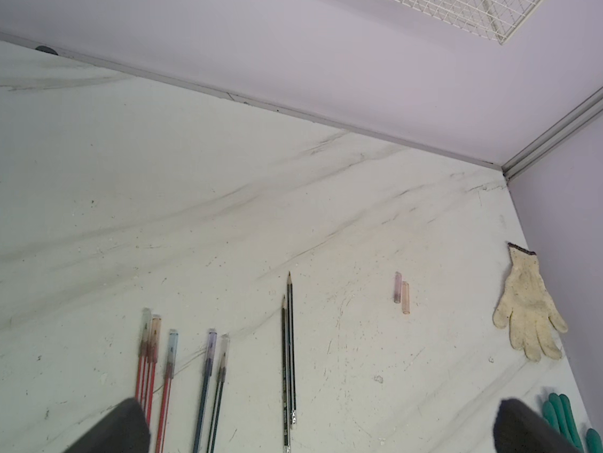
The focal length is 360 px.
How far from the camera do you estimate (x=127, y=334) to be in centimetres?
42.8

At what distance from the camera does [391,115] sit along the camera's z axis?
0.729 meters

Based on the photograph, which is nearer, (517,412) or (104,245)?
(517,412)

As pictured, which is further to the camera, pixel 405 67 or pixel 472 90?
pixel 472 90

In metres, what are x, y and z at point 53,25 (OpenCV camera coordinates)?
(-0.364, -0.279, 0.554)

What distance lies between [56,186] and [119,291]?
0.151 metres

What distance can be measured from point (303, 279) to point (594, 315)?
1.901 feet

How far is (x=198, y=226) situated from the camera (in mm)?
514

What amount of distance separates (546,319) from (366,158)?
455 mm

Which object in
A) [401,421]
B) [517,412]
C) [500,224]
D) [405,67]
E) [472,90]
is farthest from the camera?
[500,224]

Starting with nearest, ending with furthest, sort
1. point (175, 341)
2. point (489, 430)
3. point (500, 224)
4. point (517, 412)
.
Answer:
1. point (517, 412)
2. point (175, 341)
3. point (489, 430)
4. point (500, 224)

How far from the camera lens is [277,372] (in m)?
0.465

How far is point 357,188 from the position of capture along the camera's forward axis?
0.649 m

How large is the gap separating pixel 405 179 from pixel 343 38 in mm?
275

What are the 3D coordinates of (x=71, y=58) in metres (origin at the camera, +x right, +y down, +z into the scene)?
(-0.341, -0.236, 0.559)

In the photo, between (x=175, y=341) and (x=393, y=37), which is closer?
(x=175, y=341)

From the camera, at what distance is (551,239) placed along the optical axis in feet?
2.466

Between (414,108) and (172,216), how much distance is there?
50.2cm

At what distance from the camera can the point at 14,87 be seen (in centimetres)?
51.0

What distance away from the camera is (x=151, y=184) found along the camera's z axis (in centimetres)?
51.7

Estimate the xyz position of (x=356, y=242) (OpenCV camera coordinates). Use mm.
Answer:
(94, 24, 596)

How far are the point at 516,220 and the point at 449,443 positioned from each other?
0.494 metres

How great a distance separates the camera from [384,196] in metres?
0.664
